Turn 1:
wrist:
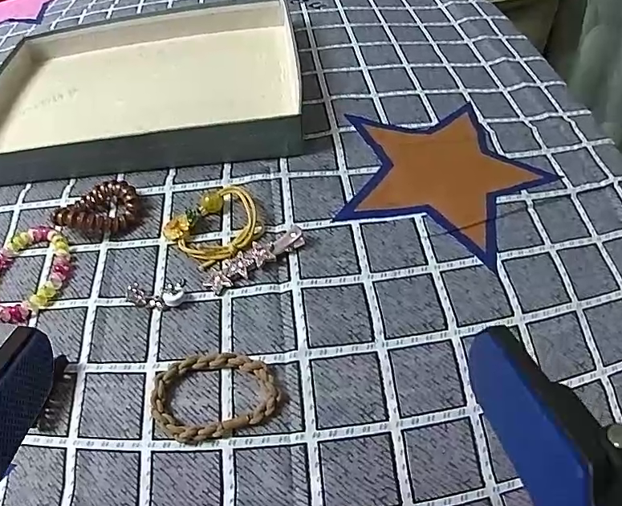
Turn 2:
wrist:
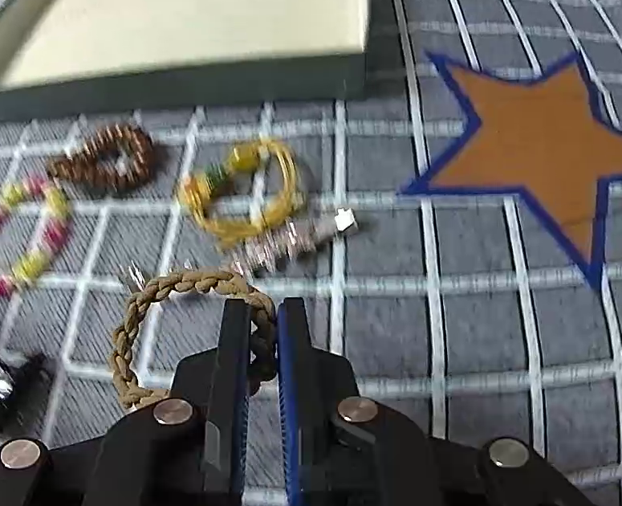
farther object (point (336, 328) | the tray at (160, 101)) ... The tray at (160, 101)
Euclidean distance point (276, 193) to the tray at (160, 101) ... 0.092 m
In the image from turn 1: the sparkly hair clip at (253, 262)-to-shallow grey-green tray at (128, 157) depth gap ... 0.042 m
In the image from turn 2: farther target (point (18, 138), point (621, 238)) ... Point (18, 138)
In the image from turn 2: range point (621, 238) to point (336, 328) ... 0.139 m
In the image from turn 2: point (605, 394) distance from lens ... 0.168 m
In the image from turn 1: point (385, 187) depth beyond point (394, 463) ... 0.107 m
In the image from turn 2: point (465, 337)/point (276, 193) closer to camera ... Point (465, 337)
